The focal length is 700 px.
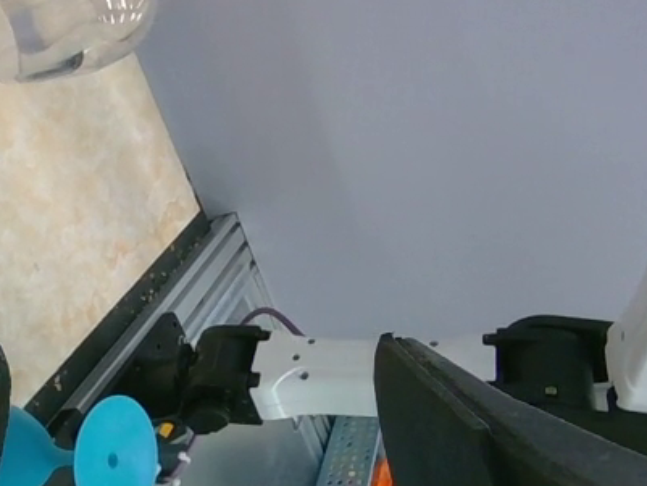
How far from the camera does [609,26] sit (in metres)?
0.723

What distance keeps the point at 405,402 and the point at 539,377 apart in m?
0.427

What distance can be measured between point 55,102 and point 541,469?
636 millimetres

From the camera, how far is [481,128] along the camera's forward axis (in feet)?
2.629

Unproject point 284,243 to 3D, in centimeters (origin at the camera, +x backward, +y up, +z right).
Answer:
(-93.5, 0.0, -5.4)

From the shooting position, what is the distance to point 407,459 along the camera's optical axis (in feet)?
0.427

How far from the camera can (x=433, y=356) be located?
0.135 m

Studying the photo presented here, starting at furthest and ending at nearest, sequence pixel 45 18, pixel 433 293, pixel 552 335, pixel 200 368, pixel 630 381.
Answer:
pixel 433 293
pixel 200 368
pixel 552 335
pixel 630 381
pixel 45 18

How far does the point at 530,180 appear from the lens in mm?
817

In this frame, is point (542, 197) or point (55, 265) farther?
point (542, 197)

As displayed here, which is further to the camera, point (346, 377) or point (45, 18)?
point (346, 377)

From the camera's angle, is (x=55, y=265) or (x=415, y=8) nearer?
(x=55, y=265)

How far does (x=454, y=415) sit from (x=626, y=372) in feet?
1.404

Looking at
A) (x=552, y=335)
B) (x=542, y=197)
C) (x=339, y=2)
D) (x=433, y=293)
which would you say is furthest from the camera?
(x=433, y=293)

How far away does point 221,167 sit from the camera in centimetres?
89.9

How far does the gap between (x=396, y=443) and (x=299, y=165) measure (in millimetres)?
748

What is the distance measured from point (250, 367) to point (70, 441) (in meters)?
0.169

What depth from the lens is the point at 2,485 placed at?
400 millimetres

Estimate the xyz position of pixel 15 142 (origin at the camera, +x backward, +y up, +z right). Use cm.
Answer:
(-57.6, 8.8, -26.9)

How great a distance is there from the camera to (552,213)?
829mm

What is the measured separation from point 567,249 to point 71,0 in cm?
66.5

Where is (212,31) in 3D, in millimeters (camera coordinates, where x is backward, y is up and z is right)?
(-810, 246, -131)

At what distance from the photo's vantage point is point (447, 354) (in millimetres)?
563
